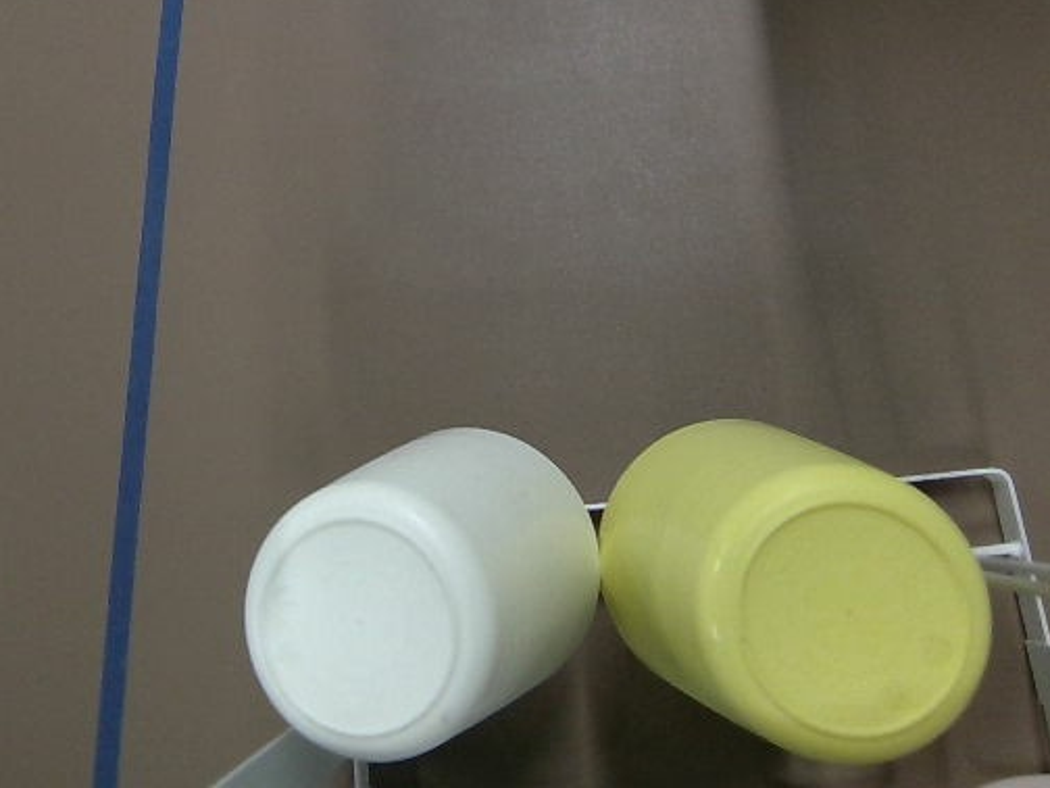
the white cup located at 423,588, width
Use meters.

~0.06 meters

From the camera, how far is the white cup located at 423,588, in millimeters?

~198 millimeters

